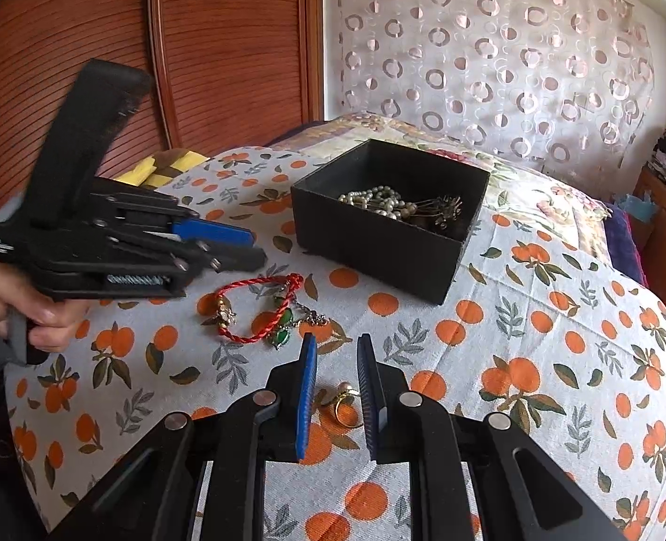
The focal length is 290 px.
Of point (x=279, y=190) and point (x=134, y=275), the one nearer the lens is point (x=134, y=275).
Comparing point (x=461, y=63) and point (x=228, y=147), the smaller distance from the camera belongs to point (x=228, y=147).
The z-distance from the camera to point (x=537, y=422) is 124 millimetres.
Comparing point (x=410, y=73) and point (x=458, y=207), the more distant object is point (x=410, y=73).
